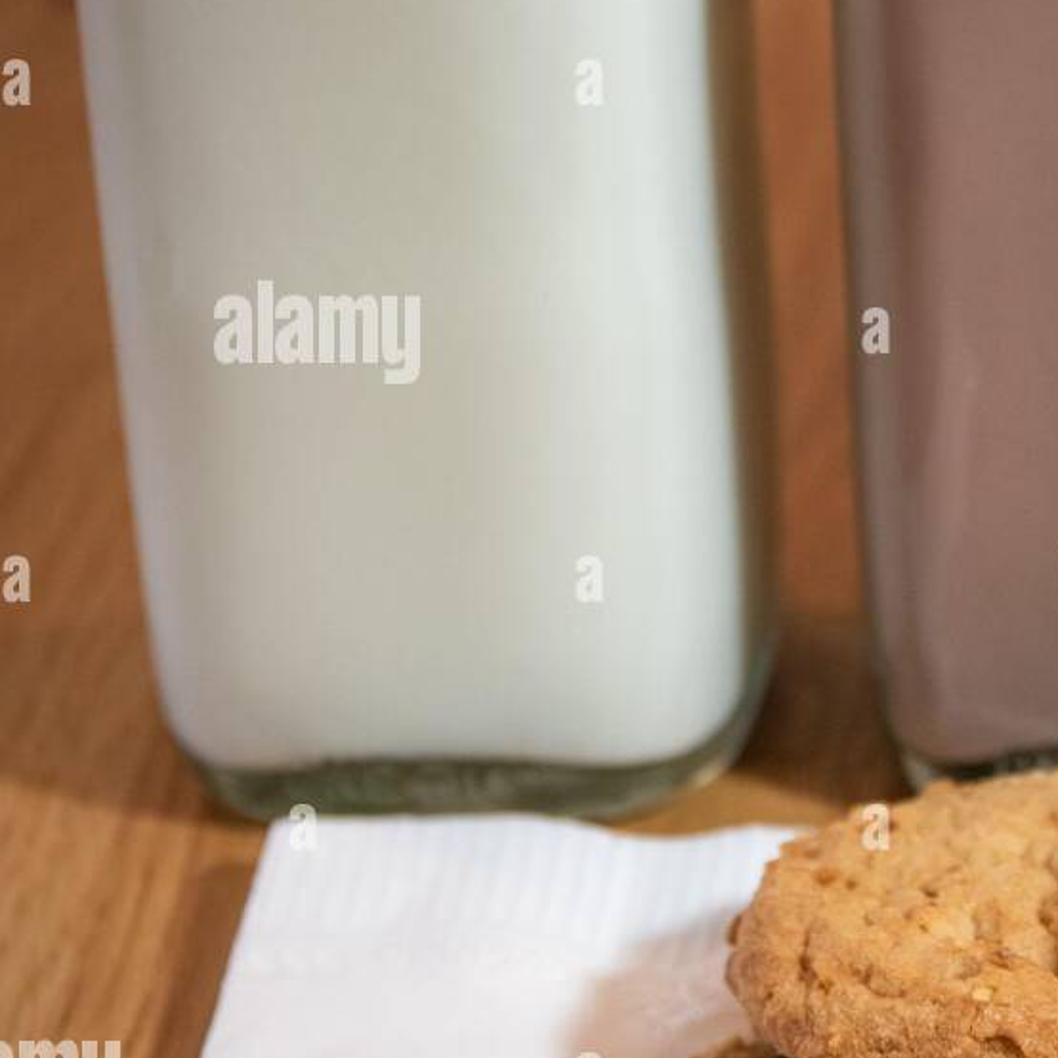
Q: If I'm looking through this camera, how far away is the bottle base near [486, 780]?
A: 63.2 centimetres
